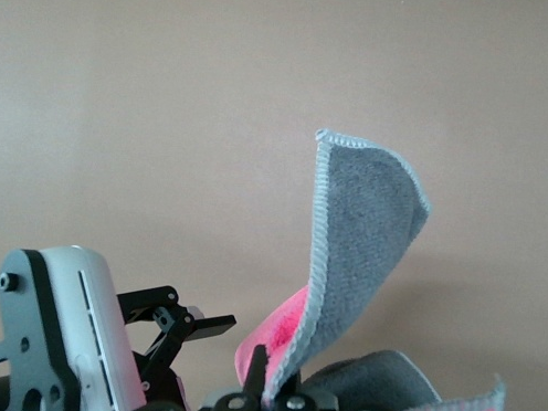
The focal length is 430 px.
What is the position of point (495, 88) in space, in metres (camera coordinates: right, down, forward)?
(0.238, -0.125, 0.443)

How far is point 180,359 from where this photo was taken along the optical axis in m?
0.524

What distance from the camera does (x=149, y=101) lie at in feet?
1.828

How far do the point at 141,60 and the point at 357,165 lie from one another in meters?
0.483

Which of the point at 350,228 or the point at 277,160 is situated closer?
the point at 350,228

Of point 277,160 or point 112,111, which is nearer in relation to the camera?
point 277,160

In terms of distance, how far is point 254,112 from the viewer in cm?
51.7

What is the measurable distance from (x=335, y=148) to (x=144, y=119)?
1.481 feet

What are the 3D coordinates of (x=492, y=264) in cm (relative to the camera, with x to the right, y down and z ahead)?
(23.1, 6.2, 43.2)

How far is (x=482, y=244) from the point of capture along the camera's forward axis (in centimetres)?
43.6

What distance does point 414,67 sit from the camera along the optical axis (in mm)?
468

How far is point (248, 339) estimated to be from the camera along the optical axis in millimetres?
212

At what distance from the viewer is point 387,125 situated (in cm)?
47.3

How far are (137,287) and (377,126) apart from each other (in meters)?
0.352

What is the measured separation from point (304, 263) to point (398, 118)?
195 mm

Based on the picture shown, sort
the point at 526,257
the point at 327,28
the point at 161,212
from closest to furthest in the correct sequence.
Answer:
the point at 526,257 < the point at 327,28 < the point at 161,212

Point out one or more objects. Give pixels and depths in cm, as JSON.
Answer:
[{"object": "towel", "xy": [360, 246], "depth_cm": 15.5}]

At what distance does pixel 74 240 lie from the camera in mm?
574
